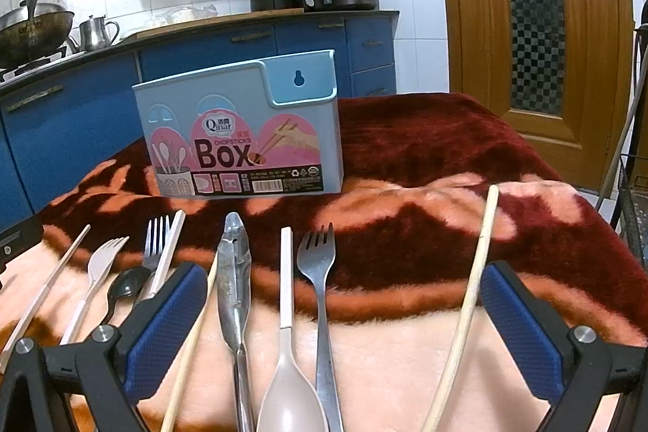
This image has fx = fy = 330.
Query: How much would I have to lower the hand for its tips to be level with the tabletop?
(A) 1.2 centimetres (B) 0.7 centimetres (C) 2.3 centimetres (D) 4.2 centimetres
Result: (D) 4.2 centimetres
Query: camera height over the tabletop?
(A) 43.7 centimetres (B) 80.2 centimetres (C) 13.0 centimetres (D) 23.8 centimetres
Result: (C) 13.0 centimetres
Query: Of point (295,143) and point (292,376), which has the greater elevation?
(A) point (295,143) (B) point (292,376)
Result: (A) point (295,143)
